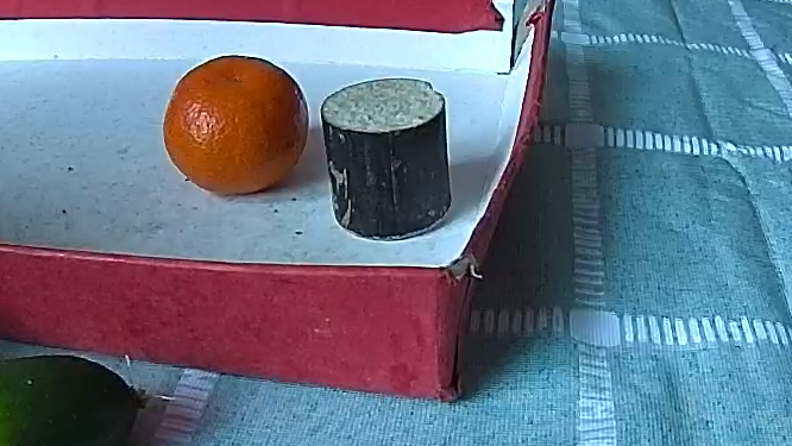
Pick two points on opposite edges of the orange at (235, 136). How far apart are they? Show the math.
Physical size ≈ 4.2 cm
Opposite edges: (235, 56), (235, 194)
Size in pixels = 194 − 56 = 138 px
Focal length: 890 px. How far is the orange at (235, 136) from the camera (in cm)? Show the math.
Depth = focal length × physical size ÷ size in pixels = 890 × 4.2 ÷ 138 = 27.1 cm
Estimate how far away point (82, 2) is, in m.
0.354
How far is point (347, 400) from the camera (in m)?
0.198
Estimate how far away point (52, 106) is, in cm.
32.4
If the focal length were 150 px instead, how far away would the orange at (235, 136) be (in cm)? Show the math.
Depth = focal length × physical size ÷ size in pixels = 150 × 4.2 ÷ 138 = 4.6 cm
